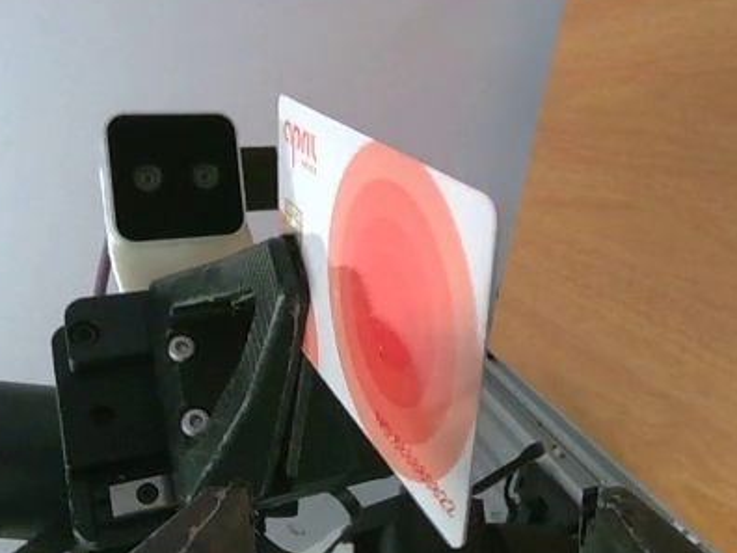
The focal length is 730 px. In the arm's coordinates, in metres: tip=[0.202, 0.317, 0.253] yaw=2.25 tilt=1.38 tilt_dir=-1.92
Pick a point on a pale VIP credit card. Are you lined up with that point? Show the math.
Pale VIP credit card: pixel (399, 239)
Going straight down, the gripper lands: right of the image
Error right in the image ≈ 0.006 m, after correcting for the viewing angle (in raw pixels, the point is left of the landing spot)
Error up in the image ≈ 0.040 m
Image right, in the arm's axes = (cos(yaw), sin(yaw)) = (cos(2.25), sin(2.25)) = (-0.628, 0.778)
Image up, in the arm's axes = (-sin(yaw), cos(yaw)) = (-0.778, -0.628)
Move = error right × image right + error up × image up = 0.006 × (-0.628, 0.778) + 0.040 × (-0.778, -0.628) = (-0.035, -0.020) m
New position = tip + move = (0.202, 0.317) + (-0.035, -0.020) = (0.167, 0.297) m
Length of the move = √((-0.035)² + (-0.020)²) = 0.040 m
Lined up (within 0.02 m)? 0.040 ≥ 0.02, so no
